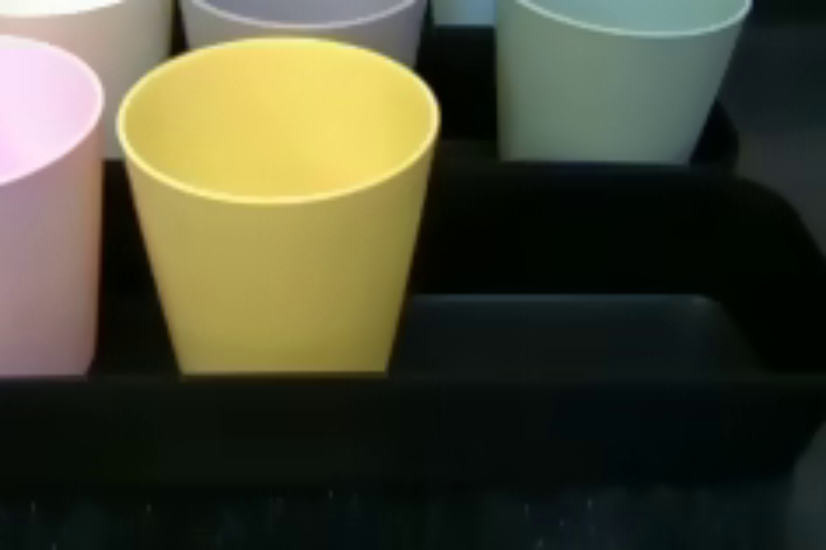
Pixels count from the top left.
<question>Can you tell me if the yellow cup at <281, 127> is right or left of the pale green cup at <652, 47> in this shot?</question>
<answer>left</answer>
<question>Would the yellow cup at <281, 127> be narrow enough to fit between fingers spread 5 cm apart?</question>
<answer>No.</answer>
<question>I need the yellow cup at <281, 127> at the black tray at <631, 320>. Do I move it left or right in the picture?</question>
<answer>right</answer>
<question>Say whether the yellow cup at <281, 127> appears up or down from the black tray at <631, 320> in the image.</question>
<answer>up</answer>
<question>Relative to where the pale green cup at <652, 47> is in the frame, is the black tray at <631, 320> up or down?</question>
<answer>down</answer>
